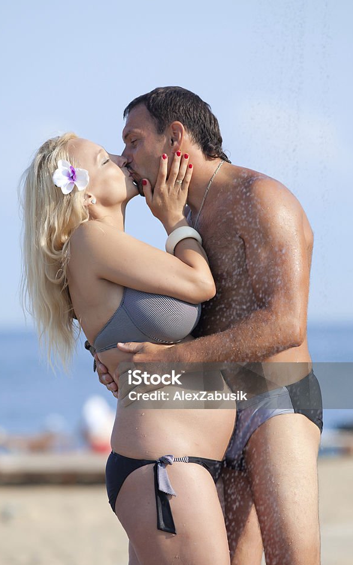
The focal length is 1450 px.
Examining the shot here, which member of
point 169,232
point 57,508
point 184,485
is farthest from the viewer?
point 57,508

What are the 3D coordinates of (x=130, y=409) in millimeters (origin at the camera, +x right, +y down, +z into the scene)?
(-179, 501, 5707)

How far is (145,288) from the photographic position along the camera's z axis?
5.72 m

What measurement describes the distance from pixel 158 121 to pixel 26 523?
12602mm

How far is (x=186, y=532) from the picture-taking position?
17.3ft

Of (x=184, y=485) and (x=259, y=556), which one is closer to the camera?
(x=184, y=485)

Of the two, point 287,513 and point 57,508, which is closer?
point 287,513

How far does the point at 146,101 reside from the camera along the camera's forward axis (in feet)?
22.3

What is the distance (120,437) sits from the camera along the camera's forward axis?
18.6 feet

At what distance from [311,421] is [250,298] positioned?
58cm

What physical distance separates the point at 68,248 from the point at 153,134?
3.14 ft

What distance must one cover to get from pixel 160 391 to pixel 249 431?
1.69ft

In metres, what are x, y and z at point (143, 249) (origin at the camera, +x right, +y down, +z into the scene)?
(-0.13, -0.13, 5.79)

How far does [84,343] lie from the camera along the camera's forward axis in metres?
7.32

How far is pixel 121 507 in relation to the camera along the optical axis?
18.3 ft

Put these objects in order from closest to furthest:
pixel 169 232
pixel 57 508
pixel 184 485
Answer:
pixel 184 485 < pixel 169 232 < pixel 57 508

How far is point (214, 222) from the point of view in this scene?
6.48 meters

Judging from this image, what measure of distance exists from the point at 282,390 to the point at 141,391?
0.70m

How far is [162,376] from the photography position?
18.9 feet

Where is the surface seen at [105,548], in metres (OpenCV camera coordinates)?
(-0.83, 3.10, 16.92)

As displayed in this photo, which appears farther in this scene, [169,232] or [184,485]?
[169,232]

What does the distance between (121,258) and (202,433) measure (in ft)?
2.48

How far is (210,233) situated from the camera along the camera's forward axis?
6.50 m
